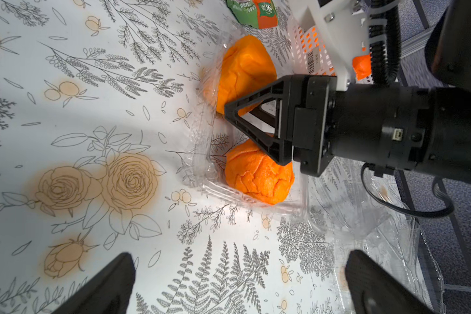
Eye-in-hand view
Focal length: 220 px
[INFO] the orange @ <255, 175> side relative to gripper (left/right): Right
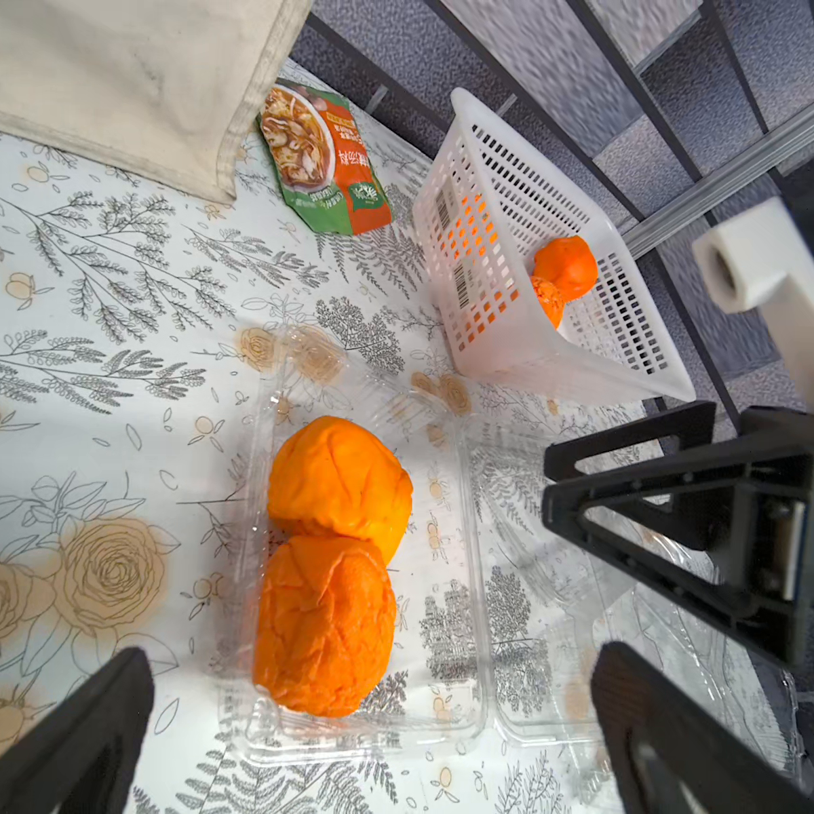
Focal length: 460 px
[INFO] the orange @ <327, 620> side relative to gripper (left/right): Left
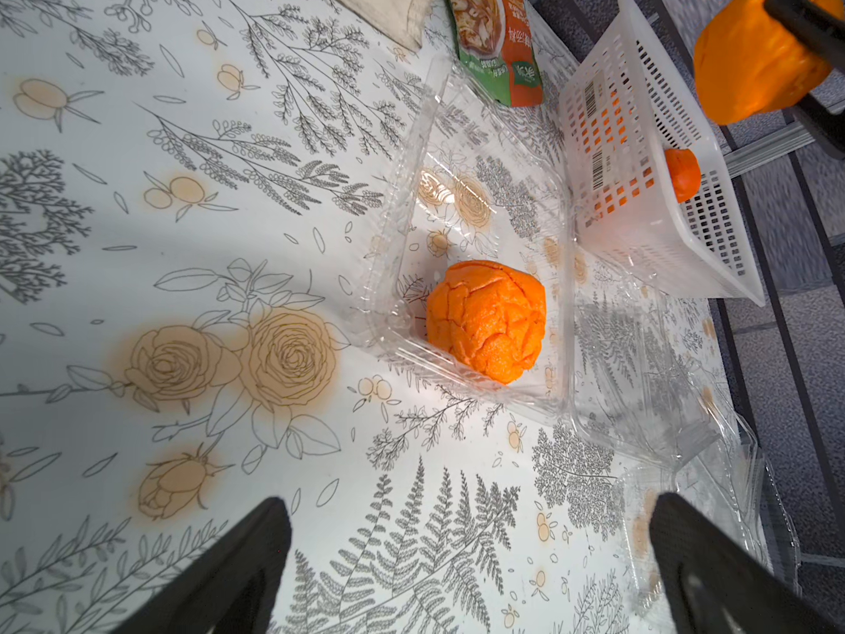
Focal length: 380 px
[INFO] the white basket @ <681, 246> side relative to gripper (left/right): Right
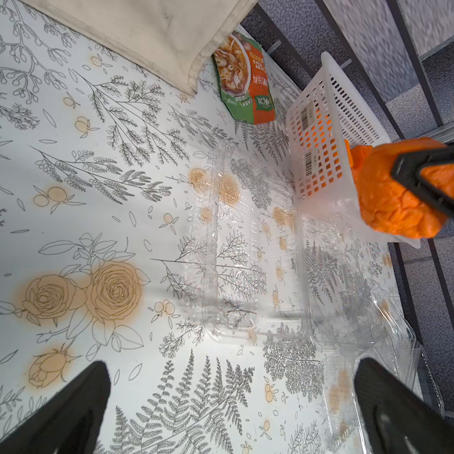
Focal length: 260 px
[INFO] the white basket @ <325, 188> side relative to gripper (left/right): Right
